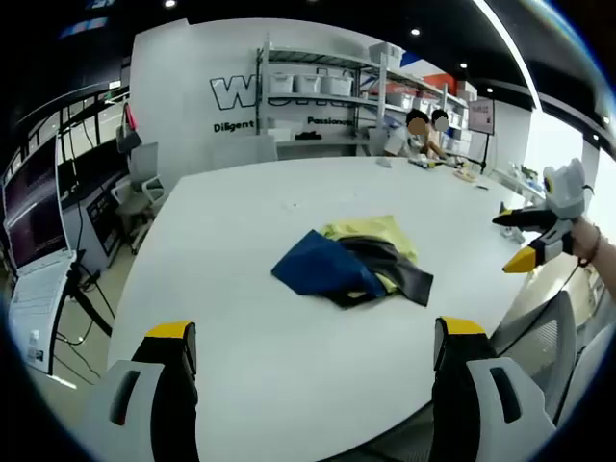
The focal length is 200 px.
In this image, the depth of pixel (x=217, y=292) is roughly 0.33 m.
The distance from the camera to pixel (x=169, y=187) is 2.20 m.
Measured point to point, pixel (x=375, y=231) and pixel (x=217, y=292) are 0.39 m apart.
The distance from the camera to pixel (x=375, y=231) is 0.50 m.
The straight-line distance between pixel (x=169, y=187) and pixel (x=219, y=90) is 1.41 m.
The segment joining pixel (x=192, y=137) and pixel (x=206, y=108) has a length of 0.41 m.
The estimated depth of pixel (x=192, y=137) from the camera is 2.05 m.
